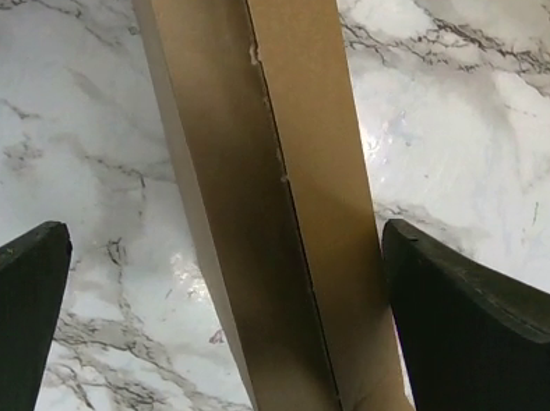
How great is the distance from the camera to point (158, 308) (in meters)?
0.270

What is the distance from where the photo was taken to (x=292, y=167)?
12.3 cm

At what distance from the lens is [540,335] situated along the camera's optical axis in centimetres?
7.5

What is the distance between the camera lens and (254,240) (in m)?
0.131

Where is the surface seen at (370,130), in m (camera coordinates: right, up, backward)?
(0.048, 0.038, -0.277)

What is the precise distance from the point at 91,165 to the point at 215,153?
0.456 ft

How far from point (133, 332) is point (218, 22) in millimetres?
196

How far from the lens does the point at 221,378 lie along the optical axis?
0.953 feet

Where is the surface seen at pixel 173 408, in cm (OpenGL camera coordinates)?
(-5.2, -10.4, -28.7)

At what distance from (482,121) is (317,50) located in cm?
20.6

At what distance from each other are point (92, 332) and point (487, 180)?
22.1cm

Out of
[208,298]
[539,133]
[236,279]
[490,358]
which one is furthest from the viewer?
[539,133]

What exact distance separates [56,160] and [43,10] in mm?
65

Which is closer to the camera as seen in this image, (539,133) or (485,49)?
(485,49)

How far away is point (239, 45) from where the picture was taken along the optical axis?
113 mm

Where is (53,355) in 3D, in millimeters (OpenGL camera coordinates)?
(-106, -72, -262)

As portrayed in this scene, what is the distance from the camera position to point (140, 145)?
0.247 m

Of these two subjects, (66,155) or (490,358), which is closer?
(490,358)

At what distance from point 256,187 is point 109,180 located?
139mm

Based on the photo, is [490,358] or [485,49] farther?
[485,49]

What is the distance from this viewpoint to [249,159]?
125mm

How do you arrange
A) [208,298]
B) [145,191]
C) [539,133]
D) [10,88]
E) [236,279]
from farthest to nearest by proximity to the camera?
[539,133] > [208,298] > [145,191] > [10,88] > [236,279]

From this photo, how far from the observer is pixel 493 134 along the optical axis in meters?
0.299
